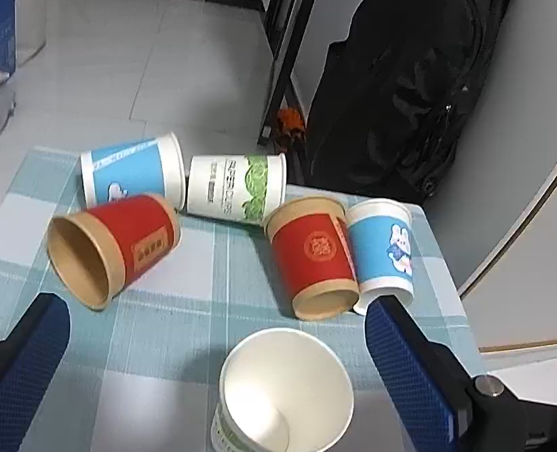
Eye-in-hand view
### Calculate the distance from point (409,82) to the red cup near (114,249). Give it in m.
0.39 m

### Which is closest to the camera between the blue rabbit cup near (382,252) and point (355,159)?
The blue rabbit cup near (382,252)

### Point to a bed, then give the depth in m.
Bed not found

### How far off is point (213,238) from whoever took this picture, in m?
0.35 m

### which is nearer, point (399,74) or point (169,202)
Point (169,202)

